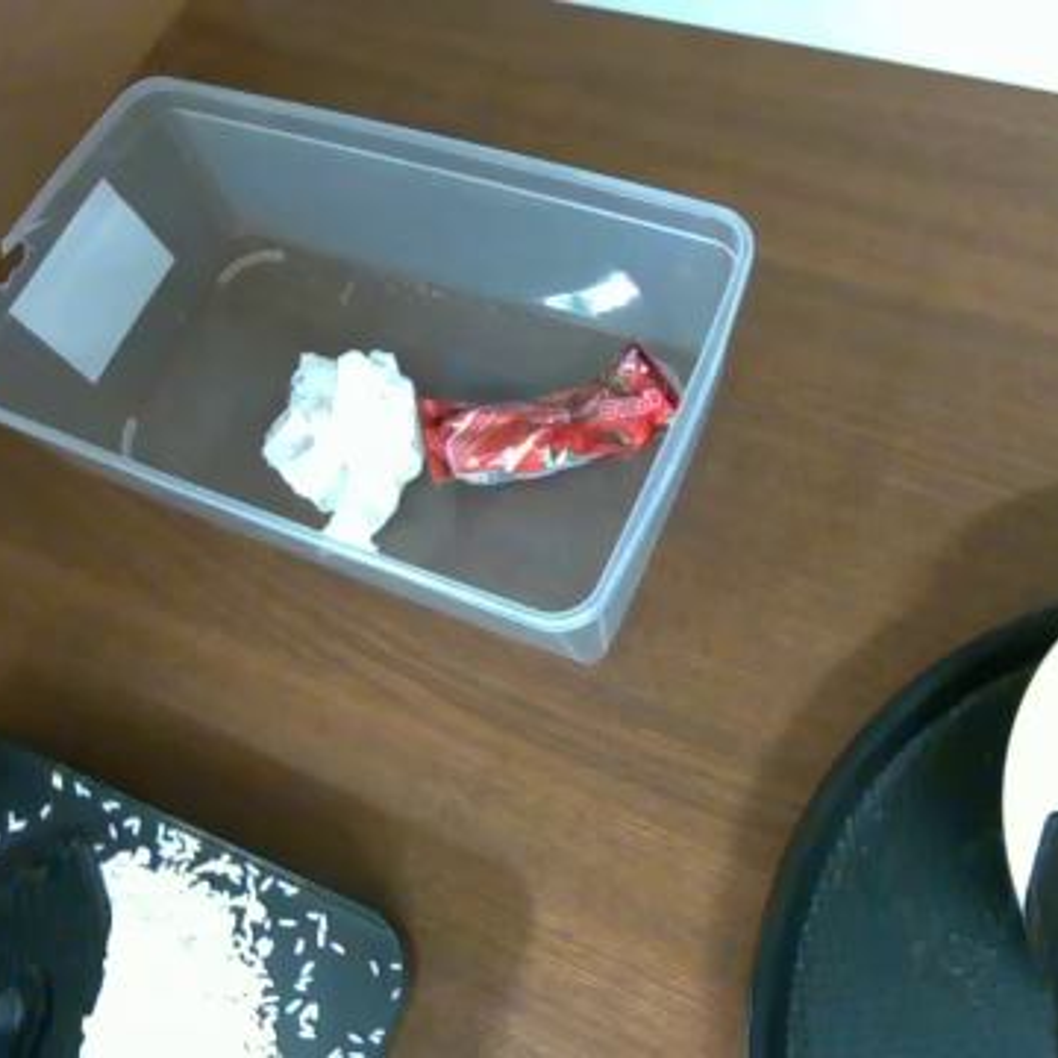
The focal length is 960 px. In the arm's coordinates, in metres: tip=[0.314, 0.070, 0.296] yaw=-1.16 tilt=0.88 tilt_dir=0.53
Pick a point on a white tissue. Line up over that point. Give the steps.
White tissue: at (342, 451)
Going straight down, the gripper lands at: (675, 931)
Gap right in the picture ≈ -0.143 m
Gap up in the picture ≈ 0.198 m
Picture right, in the arm's axes = (cos(yaw), sin(yaw)) = (cos(-1.16), sin(-1.16)) = (0.399, -0.917)
Picture up, in the arm's axes = (-sin(yaw), cos(yaw)) = (0.917, 0.399)
Move = gap right × picture right + gap up × picture up = -0.143 × (0.399, -0.917) + 0.198 × (0.917, 0.399) = (0.125, 0.210) m
Goal = tip + move = (0.314, 0.070) + (0.125, 0.210) = (0.439, 0.280) m
Length of the move = √(0.125² + 0.210²) = 0.244 m
Lined up before the move (within 0.02 m)? 0.244 ≥ 0.02, so no
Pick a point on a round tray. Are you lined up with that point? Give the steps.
Round tray: at (897, 971)
Going straight down, the gripper lands at: (675, 931)
Gap right in the picture ≈ 0.083 m
Gap up in the picture ≈ -0.013 m
Picture right, in the arm's axes = (cos(yaw), sin(yaw)) = (cos(-1.16), sin(-1.16)) = (0.399, -0.917)
Picture up, in the arm's axes = (-sin(yaw), cos(yaw)) = (0.917, 0.399)
Move = gap right × picture right + gap up × picture up = 0.083 × (0.399, -0.917) + (-0.013) × (0.917, 0.399) = (0.021, -0.081) m
Goal = tip + move = (0.314, 0.070) + (0.021, -0.081) = (0.335, -0.011) m
Length of the move = √(0.021² + (-0.081)²) = 0.084 m
Lined up (within 0.02 m)? 0.084 ≥ 0.02, so no
